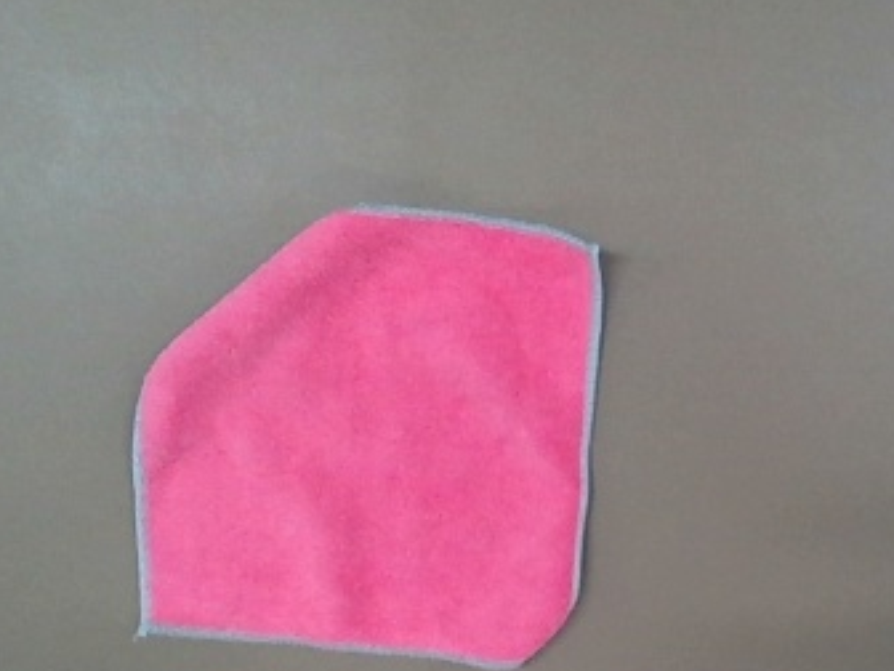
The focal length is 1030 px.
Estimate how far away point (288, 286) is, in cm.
51.9
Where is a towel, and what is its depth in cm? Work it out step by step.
Position in the image: (363, 440)
Edges: (136, 409), (589, 451)
Span in the image = √((589 − 136)² + (451 − 409)²) = 455 px
Physical span ≈ 23.8 cm
Distance = focal length × physical span ÷ span in the image = 1030 × 23.8 ÷ 455 = 53.9 cm
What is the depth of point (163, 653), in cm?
56.3
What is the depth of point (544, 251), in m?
0.52
